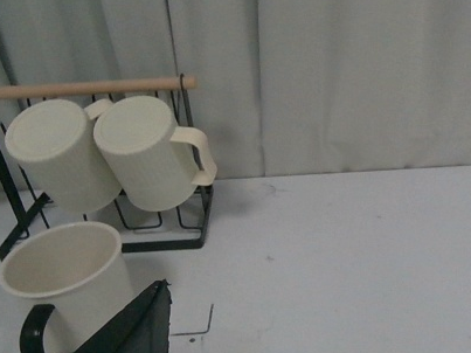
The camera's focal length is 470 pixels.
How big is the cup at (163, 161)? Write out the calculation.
Actual size: about 11.7 cm
Opposite edges: (125, 98), (186, 198)
Apparent size = sqrt((186 - 125)^2 + (198 - 98)^2) = 117 px
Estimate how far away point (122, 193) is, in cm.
56.6
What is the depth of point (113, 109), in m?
0.442
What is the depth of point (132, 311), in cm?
8.6
